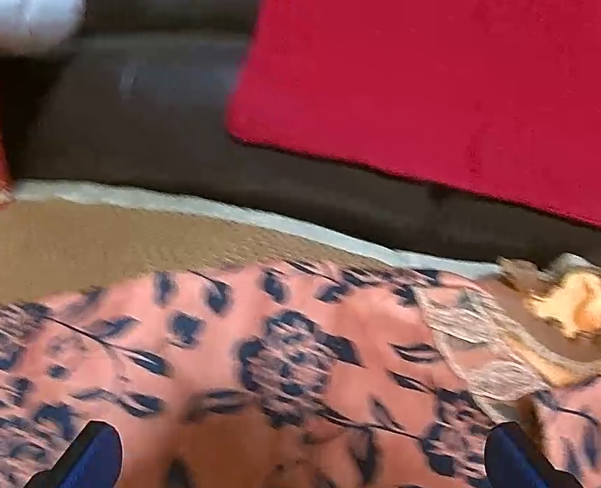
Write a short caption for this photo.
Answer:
Patterned fabric is spread in front of a dark, smooth surface with a plain cloth on it.
The woven tan mat at (79,247) to the surface at (323,159), how far? Tell me briefly.
Answer:
~23.0cm
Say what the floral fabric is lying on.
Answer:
It appears to lie on a tan, textured surface with a pale border.
camera to the woven tan mat at (79,247) longer than camera to the surface at (535,31)?
Answer:
no
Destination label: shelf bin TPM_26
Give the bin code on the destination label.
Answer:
TPM_26
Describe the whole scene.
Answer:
A pink fabric with dark blue floral print fills the lower part of the view, with a lace-like trim and a brightly lit yellowish patch at the right. Behind it is a tan textured surface with a pale edge, and beyond that a dark, glossy surface that looks like a sofa, with a red cloth on it. Two dark blue gripper tips show at the bottom corners.
